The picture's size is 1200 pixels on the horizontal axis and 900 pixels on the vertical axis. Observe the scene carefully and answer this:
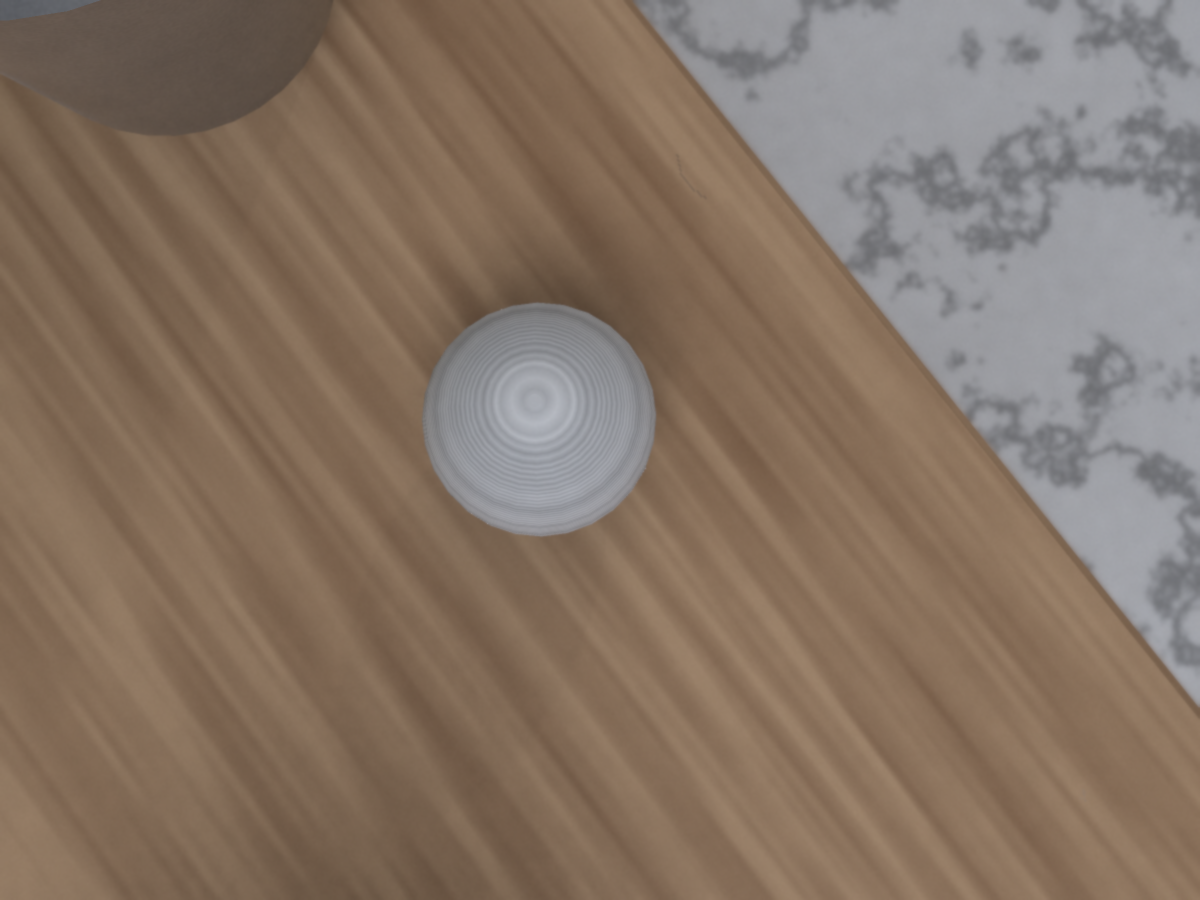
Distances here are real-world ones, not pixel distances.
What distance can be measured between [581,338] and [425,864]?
9.8 centimetres

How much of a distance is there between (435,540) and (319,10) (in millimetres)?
98

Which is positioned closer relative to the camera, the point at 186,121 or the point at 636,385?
the point at 636,385

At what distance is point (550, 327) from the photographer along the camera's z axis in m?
0.26

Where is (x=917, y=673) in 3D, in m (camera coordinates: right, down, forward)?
(0.057, 0.040, 0.291)

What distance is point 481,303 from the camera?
0.30 meters

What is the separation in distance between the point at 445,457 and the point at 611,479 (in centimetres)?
2.7

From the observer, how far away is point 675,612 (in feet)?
0.96

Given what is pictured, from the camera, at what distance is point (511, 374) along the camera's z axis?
25.8cm

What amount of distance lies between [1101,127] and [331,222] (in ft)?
3.23

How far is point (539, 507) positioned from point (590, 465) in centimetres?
1.1

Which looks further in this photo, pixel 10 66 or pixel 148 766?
pixel 148 766

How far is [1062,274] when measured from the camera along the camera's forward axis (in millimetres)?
1159

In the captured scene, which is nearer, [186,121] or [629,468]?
[629,468]

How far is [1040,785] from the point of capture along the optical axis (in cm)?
28.8

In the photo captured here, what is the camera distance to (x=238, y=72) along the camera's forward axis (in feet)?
0.91

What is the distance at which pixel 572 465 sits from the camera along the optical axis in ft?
0.85

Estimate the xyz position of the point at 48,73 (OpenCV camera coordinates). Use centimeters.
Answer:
(-8.5, -5.8, 24.9)

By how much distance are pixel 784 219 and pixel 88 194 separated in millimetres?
130

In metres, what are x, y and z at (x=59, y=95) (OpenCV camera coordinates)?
(-0.090, -0.059, 0.270)

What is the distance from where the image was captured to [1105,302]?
1156mm
